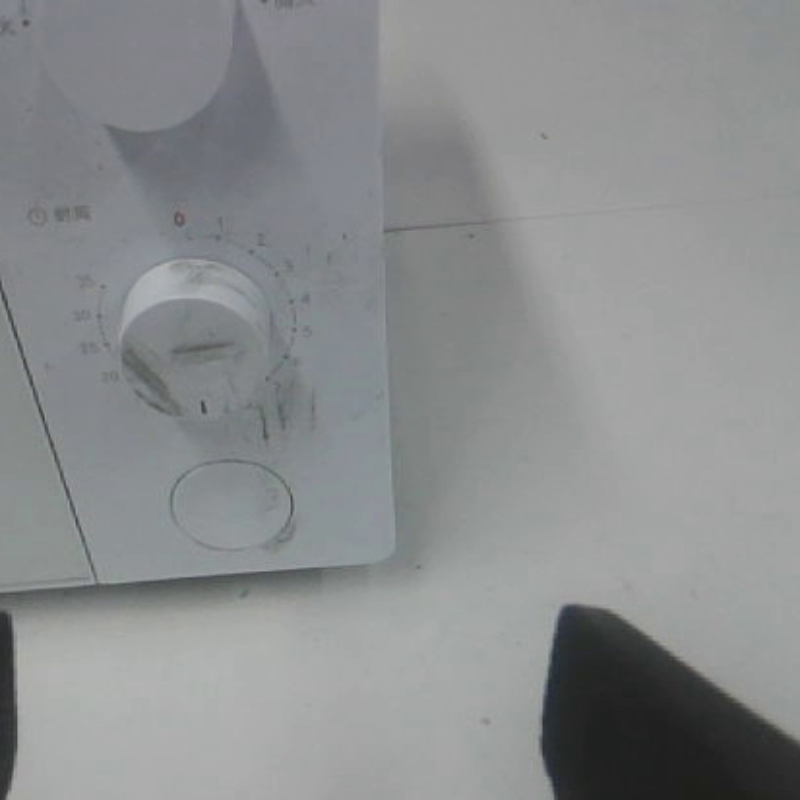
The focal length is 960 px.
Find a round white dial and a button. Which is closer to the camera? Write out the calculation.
Round white dial: pixel (196, 320), depth ≈ 22.3 cm
Button: pixel (231, 504), depth ≈ 28.0 cm
Compare the depths: 22.3 < 28.0
Answer: round white dial
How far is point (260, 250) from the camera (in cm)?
23.0
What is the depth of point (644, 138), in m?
0.56
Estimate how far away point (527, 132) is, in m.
0.59
